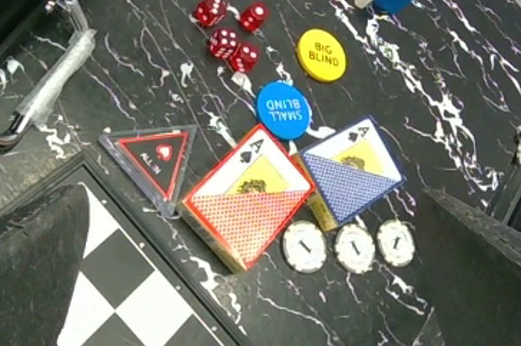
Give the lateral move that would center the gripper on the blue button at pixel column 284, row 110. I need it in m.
0.022 to the right
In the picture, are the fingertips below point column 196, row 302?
no
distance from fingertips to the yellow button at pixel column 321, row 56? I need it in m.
0.369
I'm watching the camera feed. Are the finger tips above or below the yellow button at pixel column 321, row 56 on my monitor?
below
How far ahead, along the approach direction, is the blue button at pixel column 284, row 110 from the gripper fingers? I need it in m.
0.229
